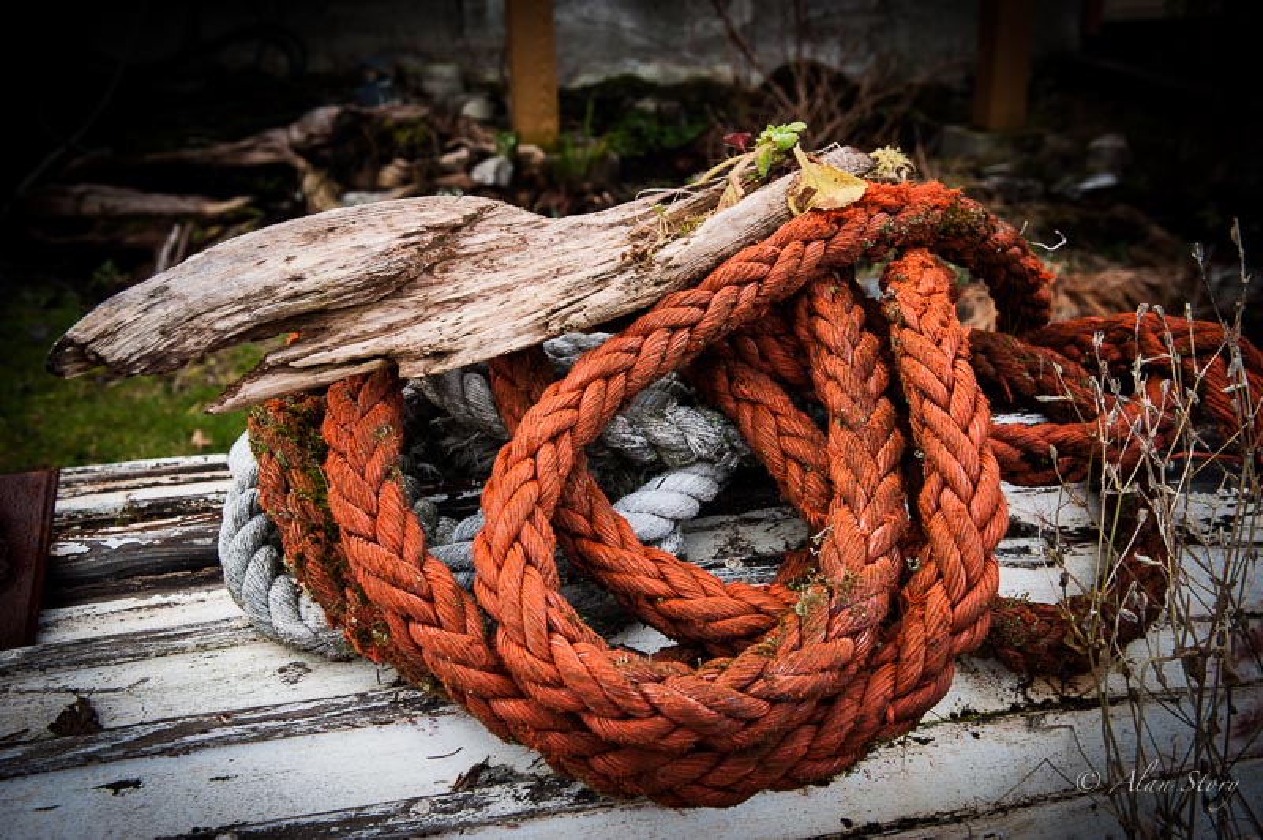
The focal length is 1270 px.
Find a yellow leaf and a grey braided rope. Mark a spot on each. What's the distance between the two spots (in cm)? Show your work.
Yellow leaf: pixel (823, 187), depth ≈ 96.6 cm
Grey braided rope: pixel (452, 539), depth ≈ 94.5 cm
Offset across the image ≈ 38.5 cm
Depth offset = 96.6 − 94.5 = 2.1 cm
Distance = √(offset across the image² + depth offset²) = √(38.5² + 2.1²) = 38.6 cm
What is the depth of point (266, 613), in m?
0.946
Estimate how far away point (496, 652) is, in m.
0.822
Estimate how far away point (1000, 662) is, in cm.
96.2
